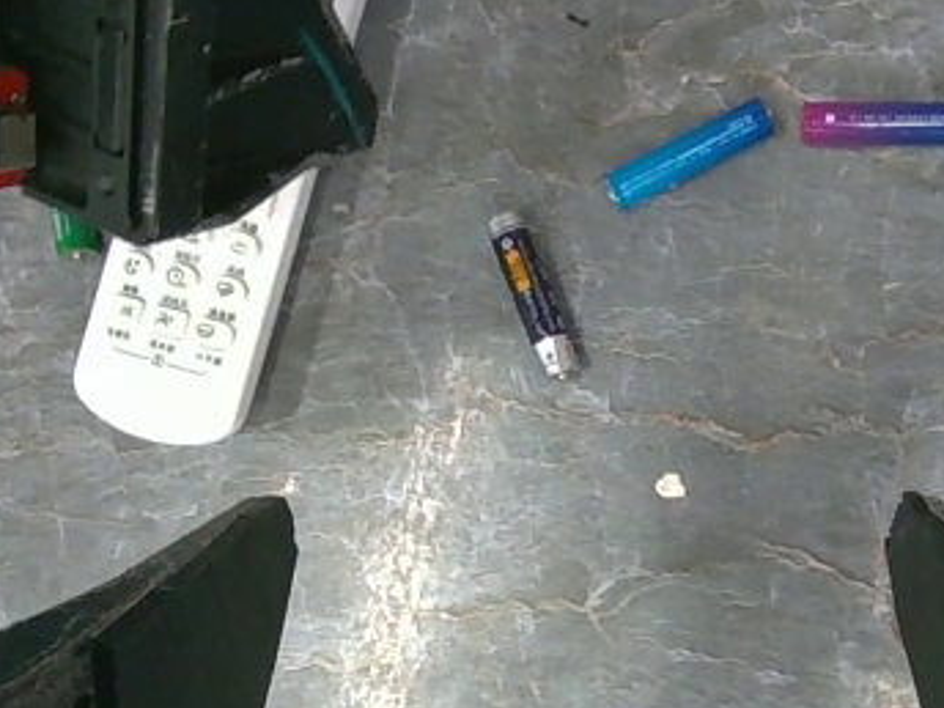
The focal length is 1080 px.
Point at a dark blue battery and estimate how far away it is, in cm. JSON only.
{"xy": [695, 155], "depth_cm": 25.7}
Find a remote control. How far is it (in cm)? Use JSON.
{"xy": [182, 319], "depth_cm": 26.0}
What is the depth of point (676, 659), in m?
0.259
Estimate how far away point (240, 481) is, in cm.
28.0
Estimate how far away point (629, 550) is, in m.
0.263
